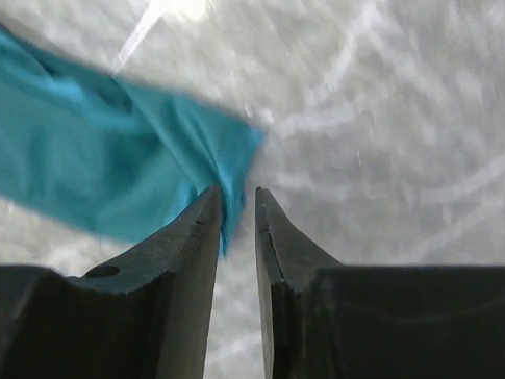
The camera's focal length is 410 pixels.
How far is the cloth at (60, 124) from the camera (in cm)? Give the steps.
Physical size ~ 8.2 cm
Edge pixels: (25, 205), (87, 67)
Size in the image = sqrt((87 - 25)**2 + (205 - 67)**2) = 151 px
Distance from the camera = focal length * physical size / size in the image = 410 * 8.2 / 151 = 22.3 cm
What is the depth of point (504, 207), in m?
0.242
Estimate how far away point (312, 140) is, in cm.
22.5
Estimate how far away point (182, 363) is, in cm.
8.6
